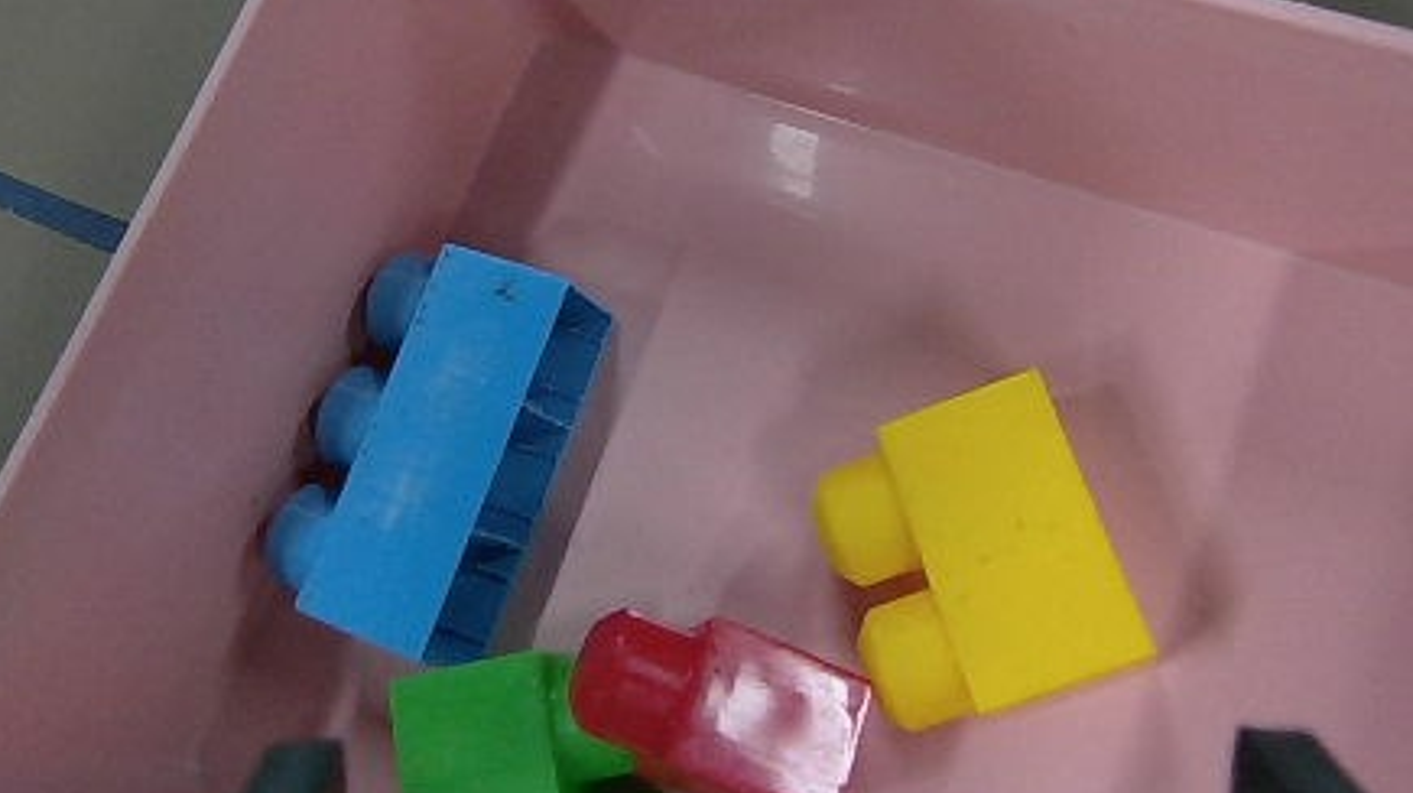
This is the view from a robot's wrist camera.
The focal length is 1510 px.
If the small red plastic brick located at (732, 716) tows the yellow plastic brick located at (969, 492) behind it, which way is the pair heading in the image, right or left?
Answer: left
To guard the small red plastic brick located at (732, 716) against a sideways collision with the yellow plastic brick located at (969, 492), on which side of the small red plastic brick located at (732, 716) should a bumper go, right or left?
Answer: right
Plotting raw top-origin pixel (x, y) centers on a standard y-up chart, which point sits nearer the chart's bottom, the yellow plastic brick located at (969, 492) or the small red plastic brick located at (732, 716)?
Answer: the yellow plastic brick
